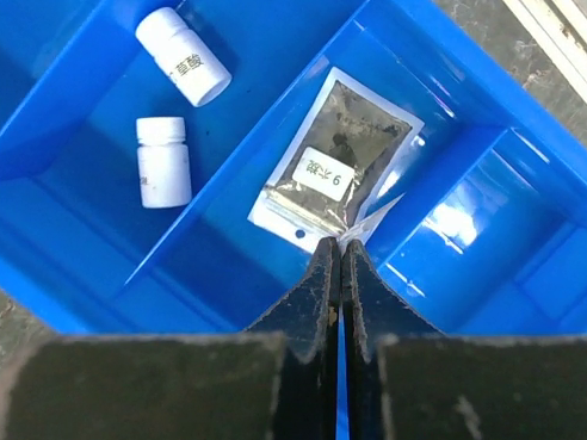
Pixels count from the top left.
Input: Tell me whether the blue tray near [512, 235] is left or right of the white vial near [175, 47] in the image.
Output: right
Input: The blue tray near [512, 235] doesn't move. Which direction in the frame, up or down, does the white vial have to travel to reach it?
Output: down
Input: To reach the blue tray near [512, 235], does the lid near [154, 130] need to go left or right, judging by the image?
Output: right
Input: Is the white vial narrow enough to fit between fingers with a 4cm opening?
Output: yes
